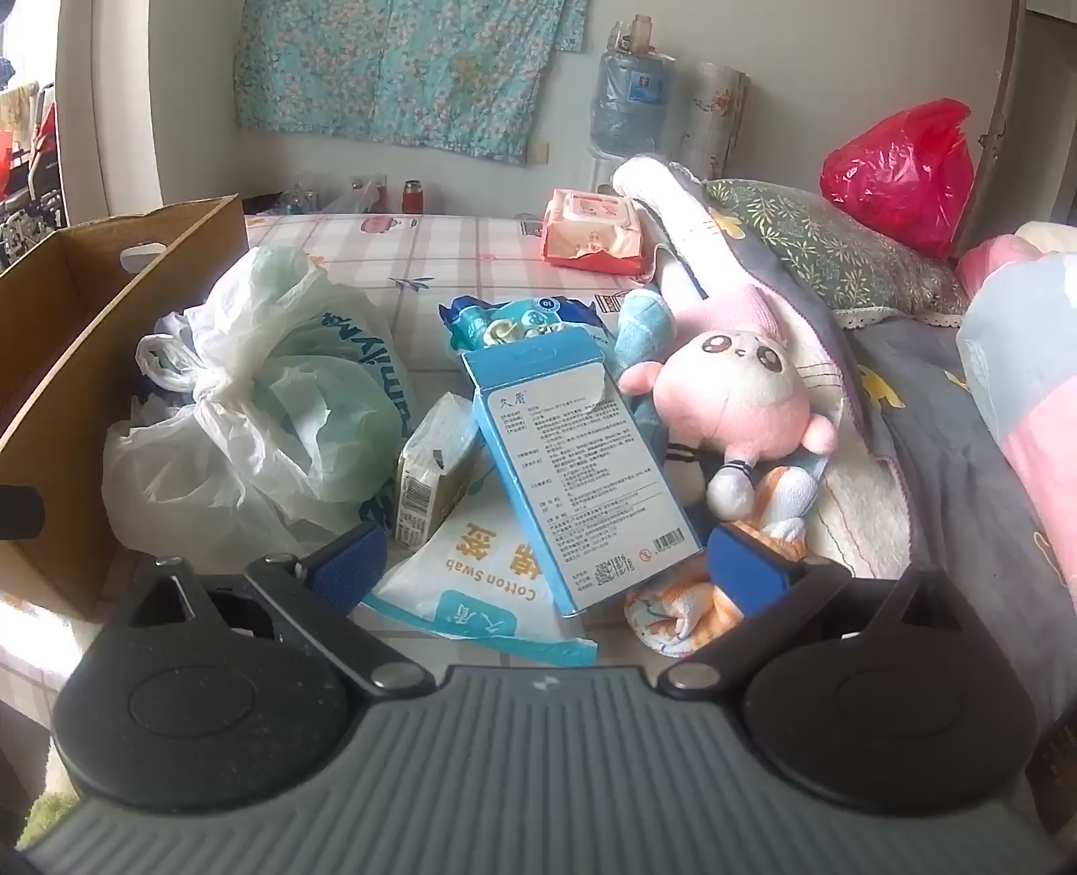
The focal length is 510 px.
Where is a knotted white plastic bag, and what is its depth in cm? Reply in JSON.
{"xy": [270, 418], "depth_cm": 22.9}
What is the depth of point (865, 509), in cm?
26.3
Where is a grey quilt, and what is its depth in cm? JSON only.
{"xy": [943, 472], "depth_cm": 31.0}
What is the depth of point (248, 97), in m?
1.474
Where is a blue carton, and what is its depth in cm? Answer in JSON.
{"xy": [573, 465], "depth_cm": 22.7}
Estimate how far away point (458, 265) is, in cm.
54.8
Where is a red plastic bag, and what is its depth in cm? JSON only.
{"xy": [902, 169], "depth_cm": 52.7}
